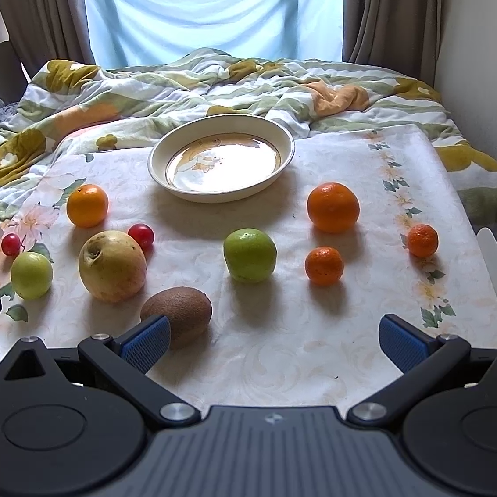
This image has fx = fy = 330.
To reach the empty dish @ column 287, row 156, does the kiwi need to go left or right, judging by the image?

right

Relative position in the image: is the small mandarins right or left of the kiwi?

right

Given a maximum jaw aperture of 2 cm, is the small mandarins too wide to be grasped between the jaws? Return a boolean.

true

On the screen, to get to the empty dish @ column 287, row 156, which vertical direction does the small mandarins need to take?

up

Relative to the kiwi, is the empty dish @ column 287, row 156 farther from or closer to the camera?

farther

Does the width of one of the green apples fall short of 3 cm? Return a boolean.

false

